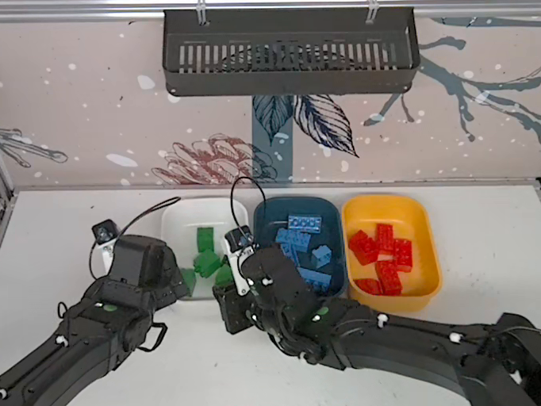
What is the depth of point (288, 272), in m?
0.704
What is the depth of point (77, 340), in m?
0.591
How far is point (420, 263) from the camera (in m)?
1.095
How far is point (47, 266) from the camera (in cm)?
111.4
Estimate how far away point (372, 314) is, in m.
0.659
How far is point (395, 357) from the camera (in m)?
0.603
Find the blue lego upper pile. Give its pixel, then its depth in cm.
(313, 224), 115.2 cm
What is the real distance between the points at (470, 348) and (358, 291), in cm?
44.7
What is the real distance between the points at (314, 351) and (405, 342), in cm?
12.5
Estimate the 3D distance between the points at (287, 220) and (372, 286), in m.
0.210
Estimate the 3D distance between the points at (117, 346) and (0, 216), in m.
0.755
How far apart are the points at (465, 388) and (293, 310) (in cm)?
25.2
